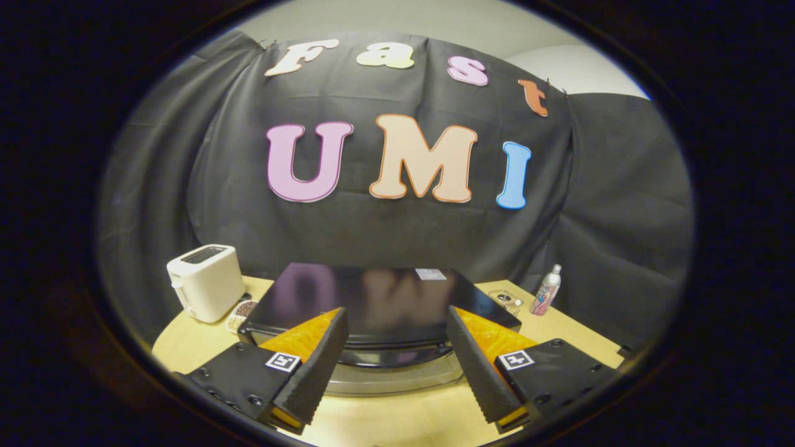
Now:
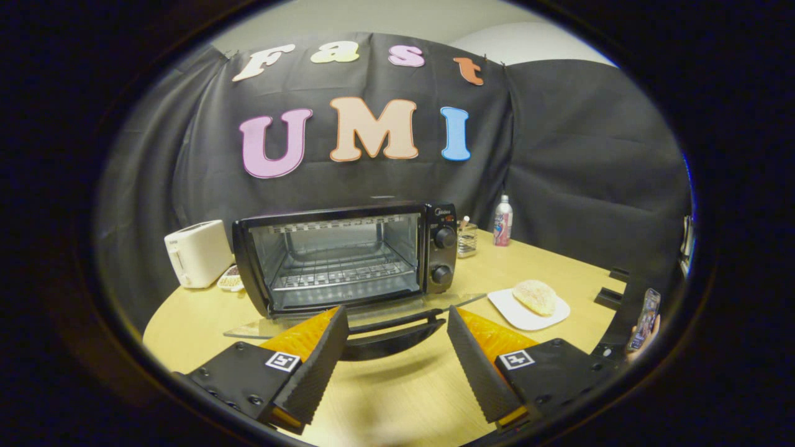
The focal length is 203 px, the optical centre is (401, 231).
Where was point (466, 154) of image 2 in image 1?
[521, 202]
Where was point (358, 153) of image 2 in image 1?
[402, 190]
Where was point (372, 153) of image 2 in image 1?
[420, 191]
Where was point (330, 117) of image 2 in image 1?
[374, 138]
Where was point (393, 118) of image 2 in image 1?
[449, 149]
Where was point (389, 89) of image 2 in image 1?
[447, 111]
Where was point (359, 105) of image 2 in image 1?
[411, 128]
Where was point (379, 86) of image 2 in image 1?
[435, 105]
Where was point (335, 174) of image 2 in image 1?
[372, 211]
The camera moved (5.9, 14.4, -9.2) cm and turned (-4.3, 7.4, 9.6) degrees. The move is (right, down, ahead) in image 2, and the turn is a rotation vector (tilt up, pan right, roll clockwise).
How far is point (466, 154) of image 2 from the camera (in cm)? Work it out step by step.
Match in image 1: (521, 202)
Lens distortion: too large to triangulate
Depth by eye ≈ 86.4 cm
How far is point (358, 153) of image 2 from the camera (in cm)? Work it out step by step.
Match in image 1: (402, 190)
Lens distortion: too large to triangulate
Depth by eye ≈ 69.4 cm
